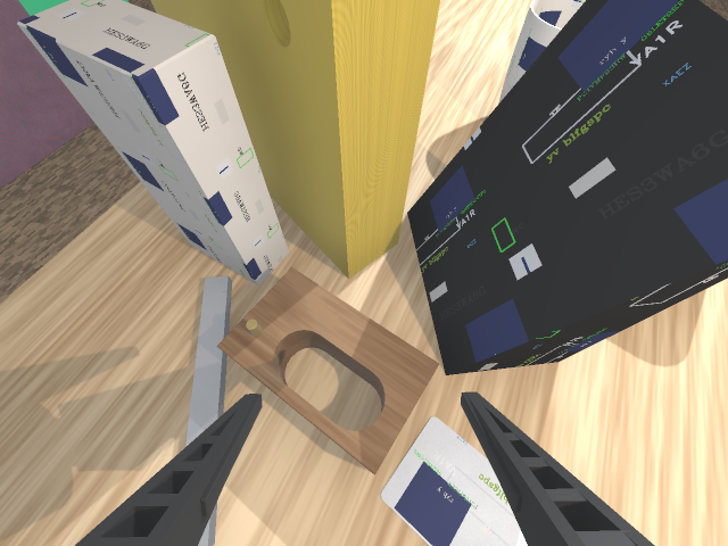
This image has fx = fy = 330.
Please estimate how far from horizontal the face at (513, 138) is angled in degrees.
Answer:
65 degrees
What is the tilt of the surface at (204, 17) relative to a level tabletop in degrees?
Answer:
90 degrees
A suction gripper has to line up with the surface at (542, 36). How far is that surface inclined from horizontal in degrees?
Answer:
90 degrees
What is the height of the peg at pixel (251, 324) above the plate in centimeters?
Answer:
1.2 centimeters
